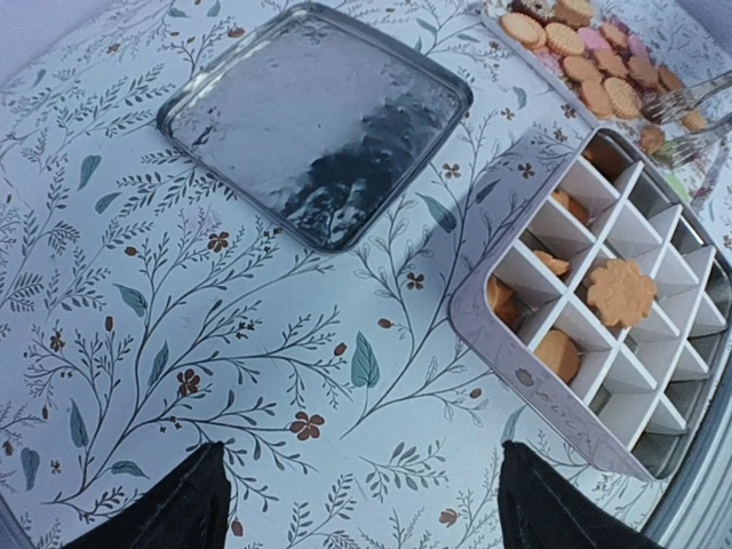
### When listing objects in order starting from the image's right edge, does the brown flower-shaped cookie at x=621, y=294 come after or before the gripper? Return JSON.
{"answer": "before"}

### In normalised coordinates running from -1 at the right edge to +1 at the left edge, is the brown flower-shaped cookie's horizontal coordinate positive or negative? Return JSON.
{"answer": "negative"}

